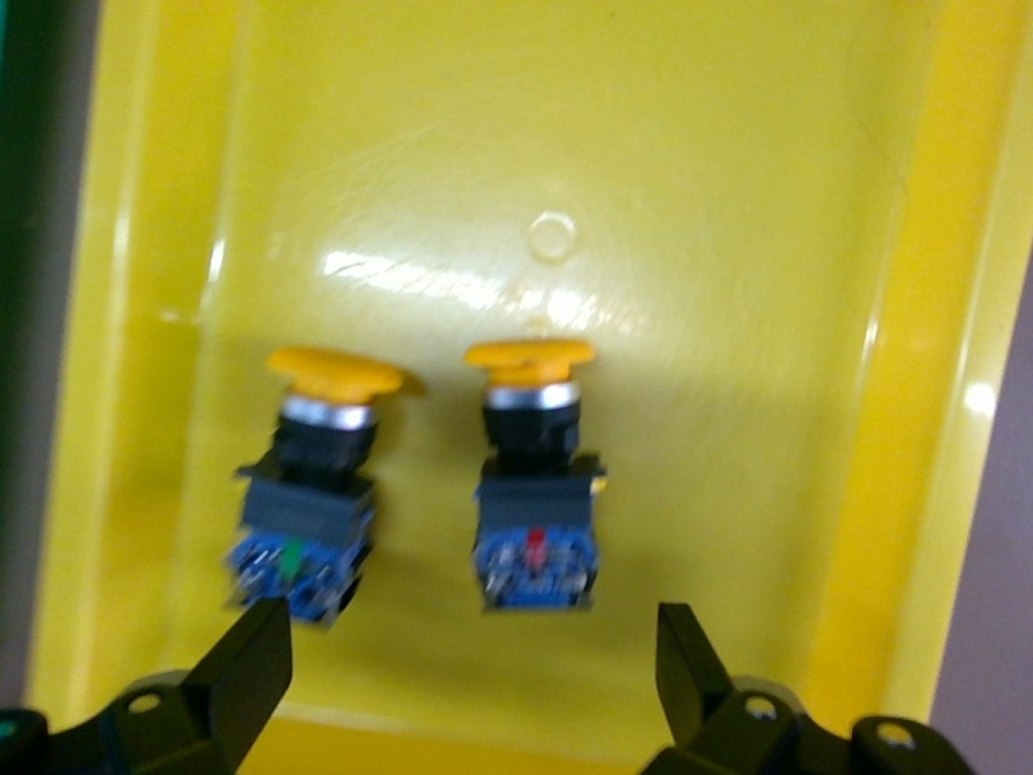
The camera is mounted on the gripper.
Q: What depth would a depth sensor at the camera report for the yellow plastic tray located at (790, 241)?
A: about 20.1 centimeters
